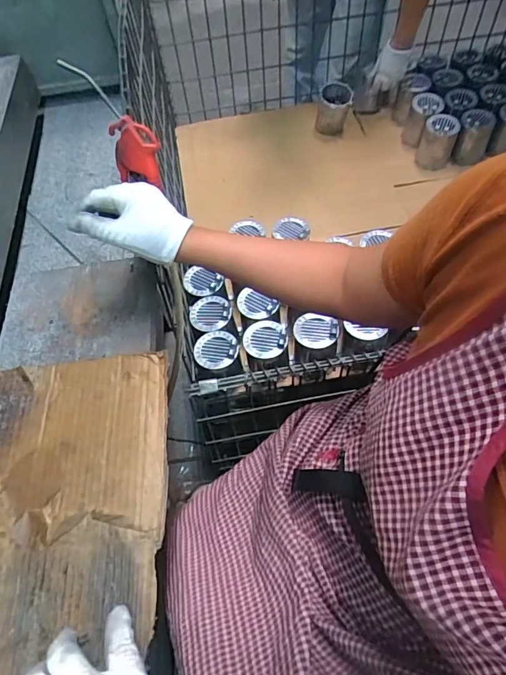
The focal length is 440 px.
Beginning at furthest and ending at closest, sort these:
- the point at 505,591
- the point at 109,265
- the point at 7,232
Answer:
the point at 7,232 → the point at 109,265 → the point at 505,591

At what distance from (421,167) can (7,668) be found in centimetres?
127.5

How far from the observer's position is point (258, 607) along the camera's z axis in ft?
1.505

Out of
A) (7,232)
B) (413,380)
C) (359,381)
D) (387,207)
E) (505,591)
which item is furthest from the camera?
(387,207)

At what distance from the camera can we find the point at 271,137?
125.5 cm

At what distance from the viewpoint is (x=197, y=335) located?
0.885 m

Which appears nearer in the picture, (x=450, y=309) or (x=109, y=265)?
(x=450, y=309)

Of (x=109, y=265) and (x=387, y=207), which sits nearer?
(x=109, y=265)

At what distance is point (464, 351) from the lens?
0.894ft

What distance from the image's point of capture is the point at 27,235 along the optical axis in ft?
2.469

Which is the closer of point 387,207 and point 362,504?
point 362,504

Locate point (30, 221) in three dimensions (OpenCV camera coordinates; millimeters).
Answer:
(-391, -204, 768)

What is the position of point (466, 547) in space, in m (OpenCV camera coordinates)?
(0.130, 0.128, 0.266)

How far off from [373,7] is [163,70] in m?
0.583

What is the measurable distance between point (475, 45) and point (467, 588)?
1.421 metres

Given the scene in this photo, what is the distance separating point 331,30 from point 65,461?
4.212 feet

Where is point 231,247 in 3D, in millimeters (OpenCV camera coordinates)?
(-24, -101, 488)

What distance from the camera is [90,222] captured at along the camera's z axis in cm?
46.3

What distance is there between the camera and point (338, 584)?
455 millimetres

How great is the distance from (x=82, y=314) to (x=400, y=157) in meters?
1.006

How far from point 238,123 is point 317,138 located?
254 mm

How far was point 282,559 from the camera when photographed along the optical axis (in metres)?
0.461

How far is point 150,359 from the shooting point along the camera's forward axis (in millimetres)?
510
